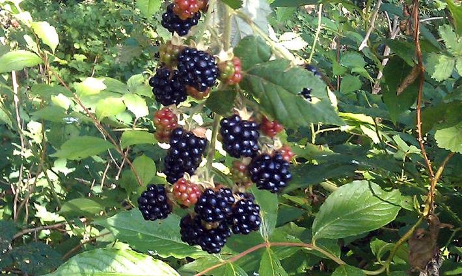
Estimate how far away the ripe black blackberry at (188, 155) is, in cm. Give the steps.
Opposite edges: (190, 131), (172, 184)
Real span ≈ 2.8 cm
Apparent span = √((190 − 172)² + (184 − 131)²) = 56 px
Focal length ≈ 550 px
Distance = focal length × real span ÷ apparent span = 550 × 2.8 ÷ 56 = 27.5 cm
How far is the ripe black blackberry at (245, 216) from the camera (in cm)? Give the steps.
Opposite edges: (244, 192), (244, 234)
Real span ≈ 2.1 cm
Apparent span = 234 − 192 = 42 px
Distance = focal length × real span ÷ apparent span = 550 × 2.1 ÷ 42 = 27.5 cm
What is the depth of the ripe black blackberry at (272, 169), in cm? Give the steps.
Opposite edges: (248, 171), (290, 171)
Real span ≈ 2.1 cm
Apparent span = 290 − 248 = 42 px
Distance = focal length × real span ÷ apparent span = 550 × 2.1 ÷ 42 = 27.5 cm
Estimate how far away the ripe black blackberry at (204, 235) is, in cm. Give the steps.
Opposite edges: (179, 225), (230, 235)
Real span ≈ 2.6 cm
Apparent span = √((230 − 179)² + (235 − 225)²) = 52 px
Distance = focal length × real span ÷ apparent span = 550 × 2.6 ÷ 52 = 27.5 cm
